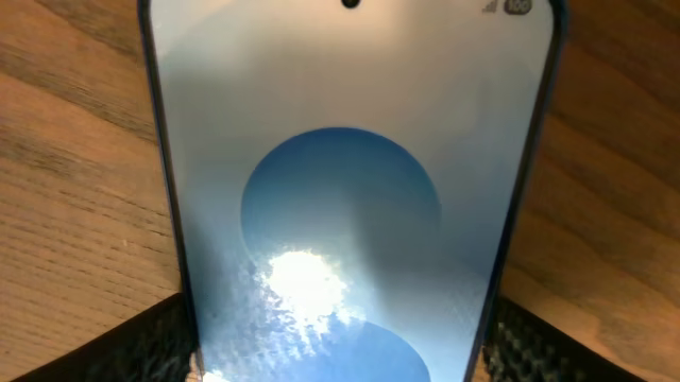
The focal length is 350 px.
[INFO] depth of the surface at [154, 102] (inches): 3
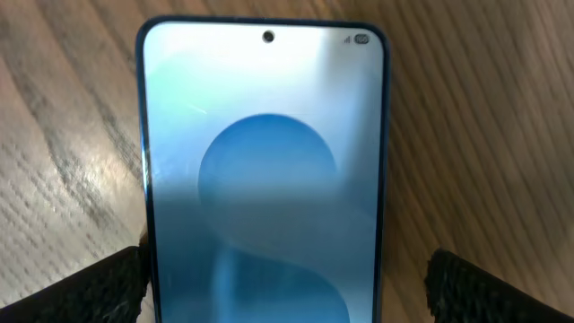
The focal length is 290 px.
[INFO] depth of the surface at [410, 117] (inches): 4
